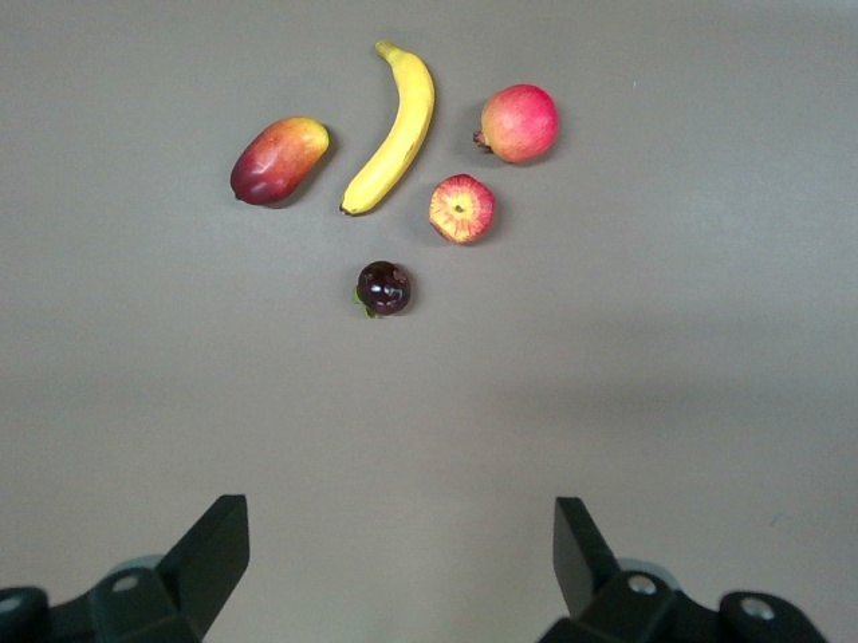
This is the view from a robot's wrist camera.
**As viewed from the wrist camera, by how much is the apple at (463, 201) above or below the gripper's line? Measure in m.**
0.158 m up

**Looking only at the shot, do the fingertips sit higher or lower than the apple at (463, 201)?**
lower

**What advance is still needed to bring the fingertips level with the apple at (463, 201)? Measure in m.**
roughly 0.382 m

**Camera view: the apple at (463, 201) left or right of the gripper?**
right

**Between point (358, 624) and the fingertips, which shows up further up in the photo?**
the fingertips

